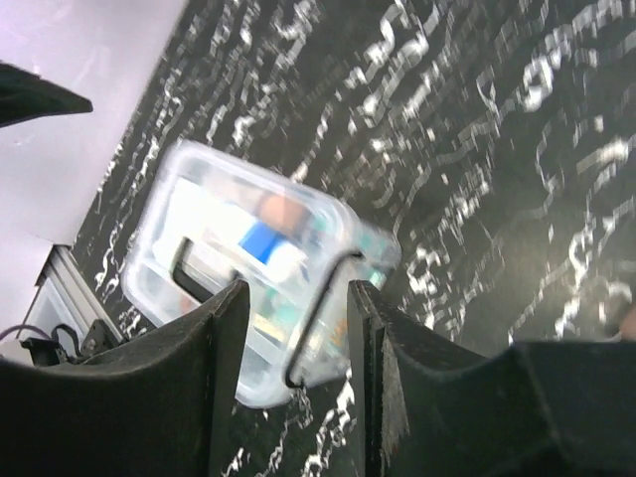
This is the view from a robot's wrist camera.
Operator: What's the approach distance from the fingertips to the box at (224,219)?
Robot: Close to 5.7 inches.
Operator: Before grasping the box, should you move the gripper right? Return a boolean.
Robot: False
